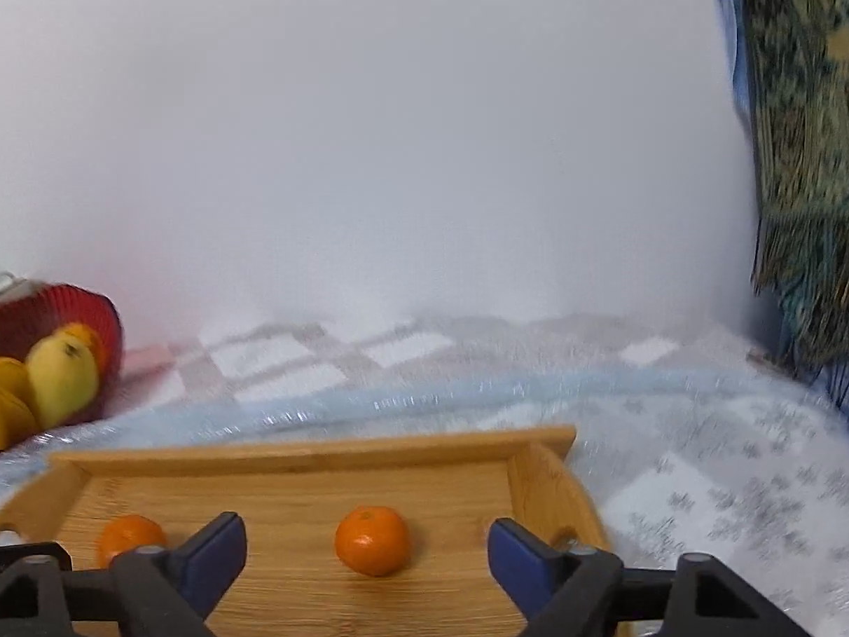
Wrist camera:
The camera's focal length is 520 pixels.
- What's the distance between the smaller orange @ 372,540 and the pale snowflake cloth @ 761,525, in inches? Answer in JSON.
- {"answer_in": 9.0}
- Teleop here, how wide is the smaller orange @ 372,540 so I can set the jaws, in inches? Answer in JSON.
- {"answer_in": 1.5}
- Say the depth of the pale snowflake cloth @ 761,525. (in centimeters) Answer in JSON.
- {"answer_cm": 23.7}
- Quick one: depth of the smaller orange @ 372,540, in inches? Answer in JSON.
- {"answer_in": 9.4}
